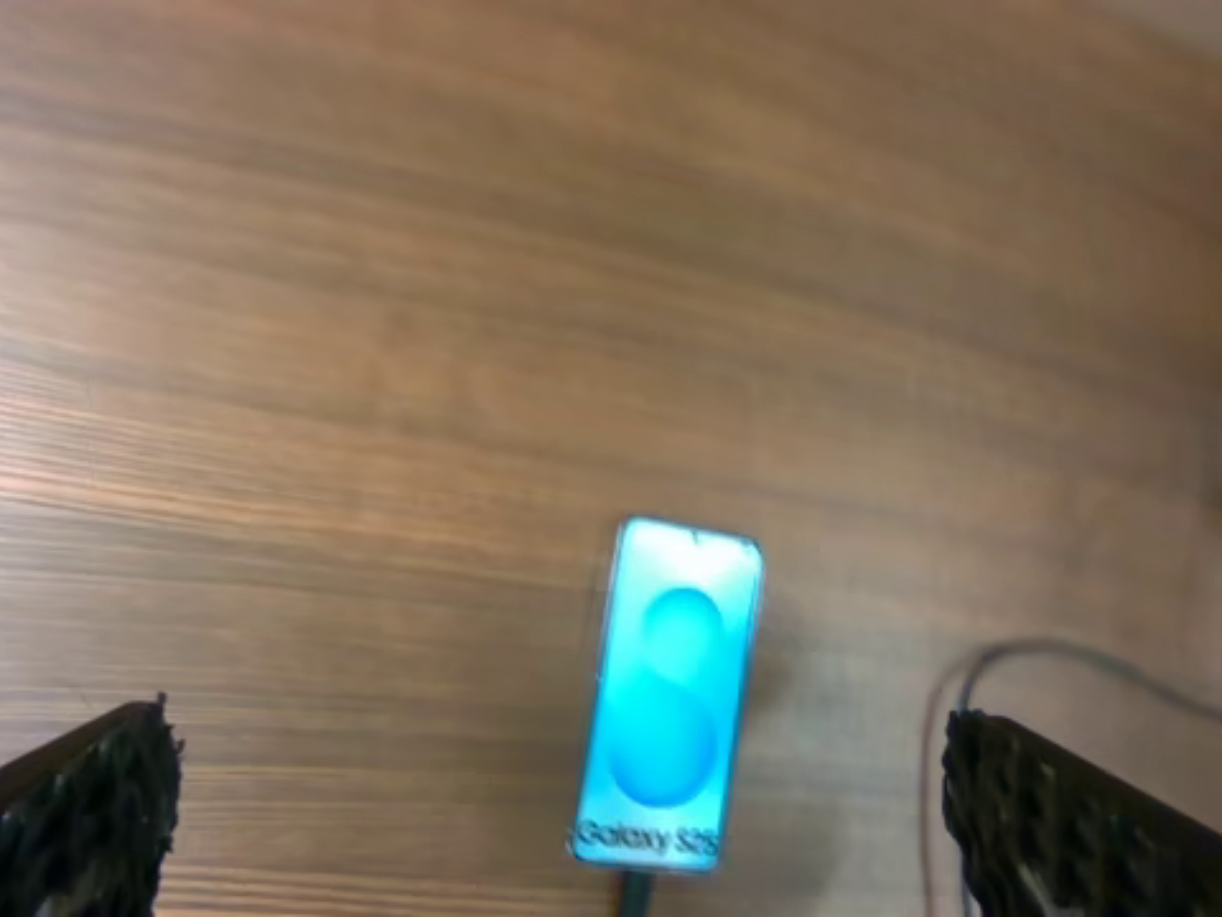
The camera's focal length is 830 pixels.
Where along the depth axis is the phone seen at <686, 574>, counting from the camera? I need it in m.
0.365

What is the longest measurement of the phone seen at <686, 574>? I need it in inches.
5.7

